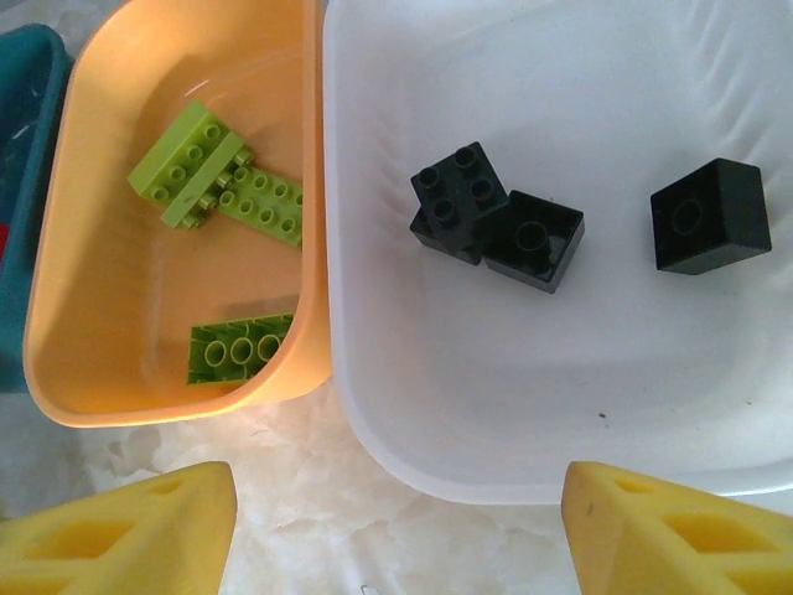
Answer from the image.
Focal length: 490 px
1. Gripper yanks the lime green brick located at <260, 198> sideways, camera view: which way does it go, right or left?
Right.
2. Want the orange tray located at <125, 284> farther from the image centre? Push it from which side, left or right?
Right.
